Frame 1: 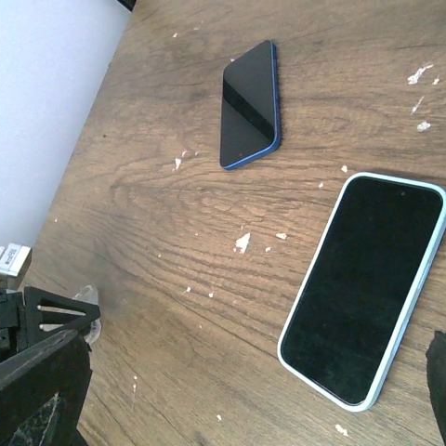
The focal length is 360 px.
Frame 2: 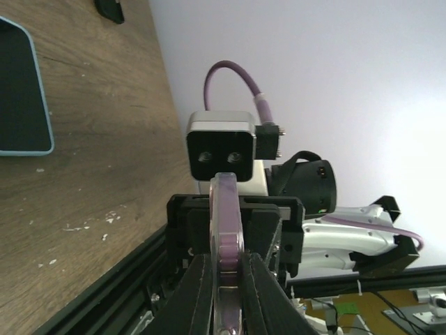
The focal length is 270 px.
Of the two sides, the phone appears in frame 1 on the right.
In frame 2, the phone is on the left.
